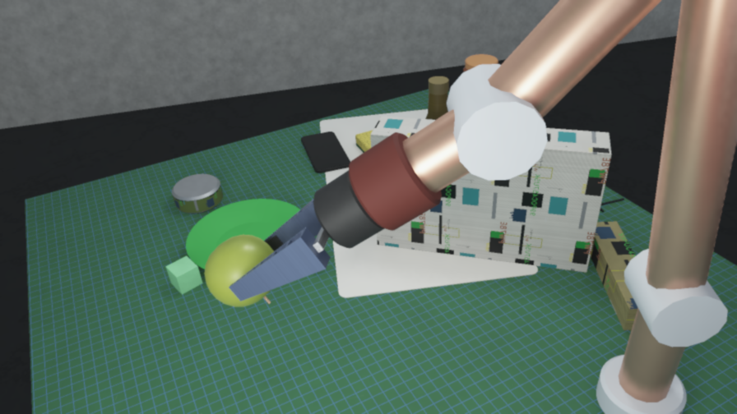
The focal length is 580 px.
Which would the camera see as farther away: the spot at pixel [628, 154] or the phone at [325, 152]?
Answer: The spot at pixel [628, 154]
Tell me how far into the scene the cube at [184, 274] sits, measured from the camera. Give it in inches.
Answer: 33.1 inches
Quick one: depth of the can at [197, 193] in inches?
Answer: 39.8 inches
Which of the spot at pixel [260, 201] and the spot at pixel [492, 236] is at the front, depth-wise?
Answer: The spot at pixel [492, 236]
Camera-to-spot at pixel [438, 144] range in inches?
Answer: 17.8 inches
